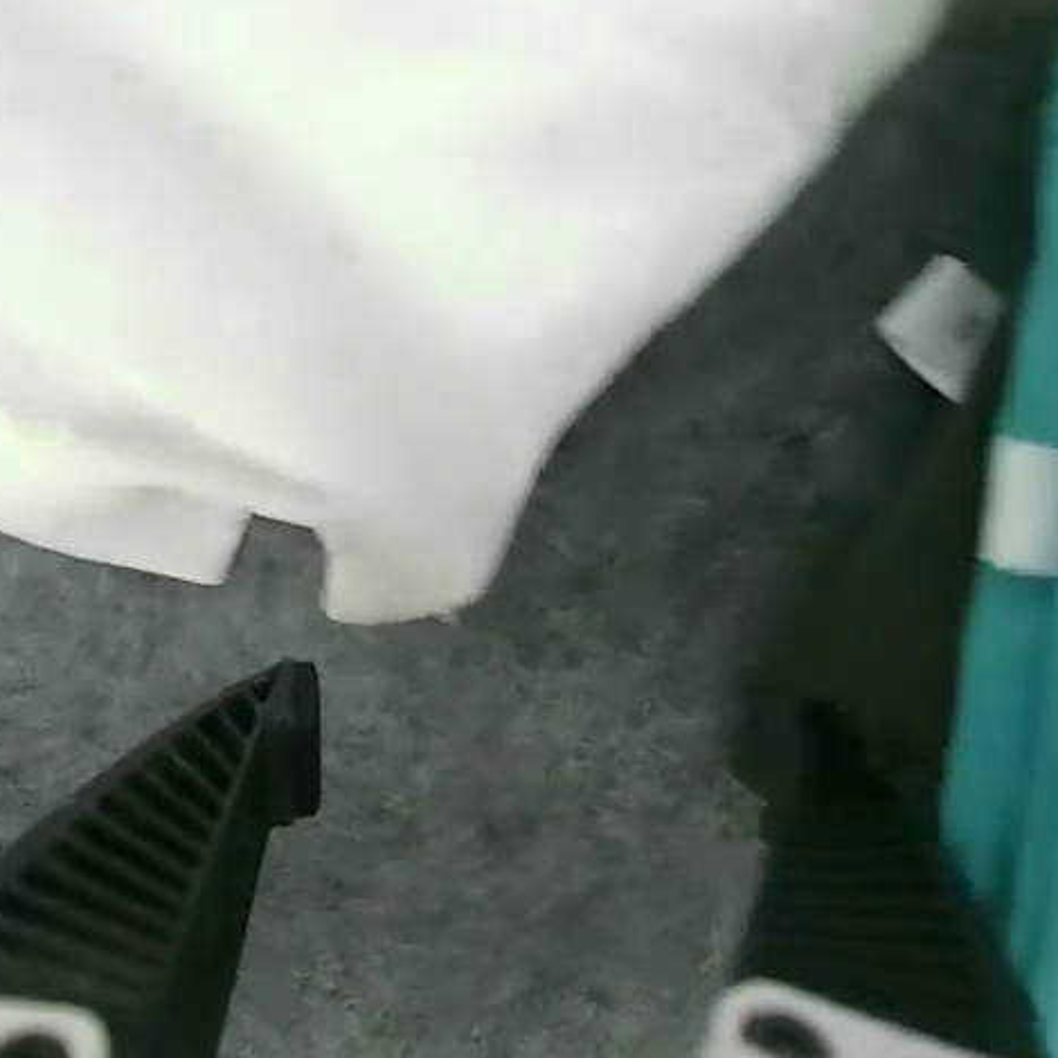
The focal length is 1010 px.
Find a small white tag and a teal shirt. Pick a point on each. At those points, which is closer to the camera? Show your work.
Small white tag: pixel (942, 325), depth ≈ 14.4 cm
Teal shirt: pixel (1050, 428), depth ≈ 11.7 cm
Depths: 11.7 < 14.4
Closer: teal shirt
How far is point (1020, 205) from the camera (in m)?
0.141
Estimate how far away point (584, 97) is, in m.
0.135
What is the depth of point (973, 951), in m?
0.083
